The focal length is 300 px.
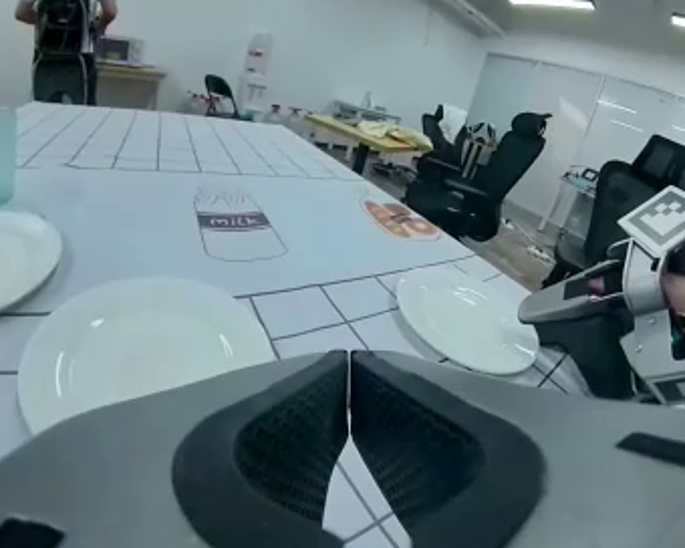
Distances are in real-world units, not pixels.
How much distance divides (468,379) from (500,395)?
1.2 centimetres

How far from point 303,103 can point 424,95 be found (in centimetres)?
222.9

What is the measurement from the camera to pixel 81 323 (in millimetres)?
171

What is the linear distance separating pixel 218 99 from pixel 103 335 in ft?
11.167

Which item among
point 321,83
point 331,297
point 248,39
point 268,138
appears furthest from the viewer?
point 321,83

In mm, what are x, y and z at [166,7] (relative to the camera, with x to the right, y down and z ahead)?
(-1937, -2718, 2159)

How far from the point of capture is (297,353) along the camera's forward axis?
22.4 cm

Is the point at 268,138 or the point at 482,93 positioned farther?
the point at 482,93

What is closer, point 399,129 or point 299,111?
point 399,129

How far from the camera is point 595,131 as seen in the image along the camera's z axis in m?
3.256

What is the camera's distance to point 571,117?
3.484m

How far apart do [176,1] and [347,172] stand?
3514 mm

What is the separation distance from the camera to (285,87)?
131.98 inches

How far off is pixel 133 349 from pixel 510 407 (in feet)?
0.668

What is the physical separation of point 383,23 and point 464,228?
3720 millimetres

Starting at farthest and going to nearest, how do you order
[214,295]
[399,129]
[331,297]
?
1. [399,129]
2. [331,297]
3. [214,295]

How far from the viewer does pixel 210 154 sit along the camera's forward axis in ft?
1.743

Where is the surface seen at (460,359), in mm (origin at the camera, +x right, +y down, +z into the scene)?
(96, 74, 248)

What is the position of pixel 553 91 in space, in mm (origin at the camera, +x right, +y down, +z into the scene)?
(3353, -2690, 3601)

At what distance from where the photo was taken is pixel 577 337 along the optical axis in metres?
0.241

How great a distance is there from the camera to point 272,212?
402 millimetres

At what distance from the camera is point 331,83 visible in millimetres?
3606
